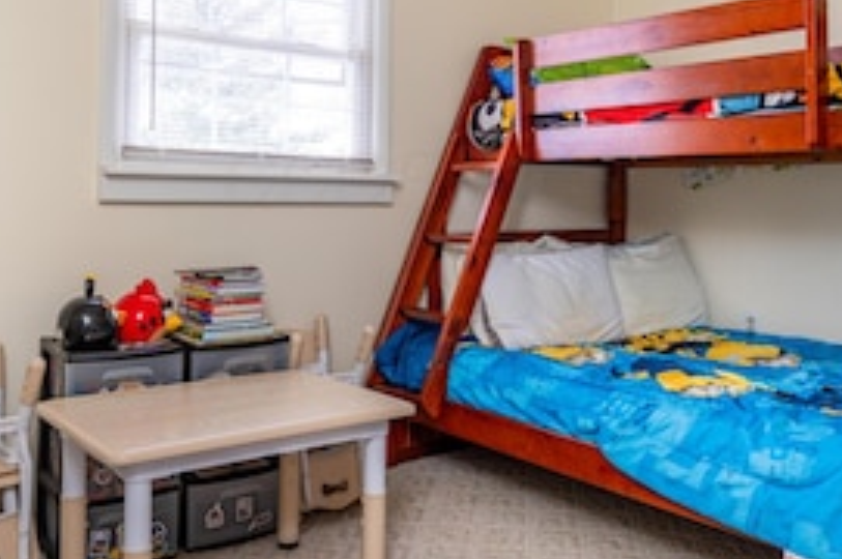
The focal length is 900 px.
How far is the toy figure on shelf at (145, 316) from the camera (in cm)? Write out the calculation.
Opposite edges: (141, 279), (141, 345)
True span ~ 20.9 cm
Span in the image = 345 - 279 = 66 px
Distance from the camera = focal length * true span / span in the image = 900 * 20.9 / 66 = 285.0 cm
